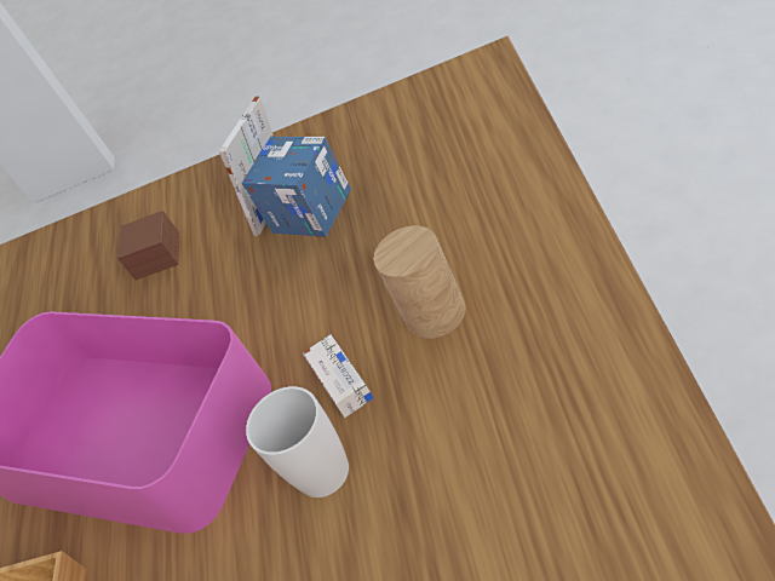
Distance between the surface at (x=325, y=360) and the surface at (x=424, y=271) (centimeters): 12
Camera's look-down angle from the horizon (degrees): 45
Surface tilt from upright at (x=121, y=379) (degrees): 90
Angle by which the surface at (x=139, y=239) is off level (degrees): 0
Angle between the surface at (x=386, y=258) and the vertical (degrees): 90
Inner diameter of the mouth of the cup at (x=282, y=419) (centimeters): 5
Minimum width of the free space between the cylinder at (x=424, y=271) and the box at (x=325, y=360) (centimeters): 6
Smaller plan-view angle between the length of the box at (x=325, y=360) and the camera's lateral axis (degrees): 61
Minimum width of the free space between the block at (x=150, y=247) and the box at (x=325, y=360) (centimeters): 23
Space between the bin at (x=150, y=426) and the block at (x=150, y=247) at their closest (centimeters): 10
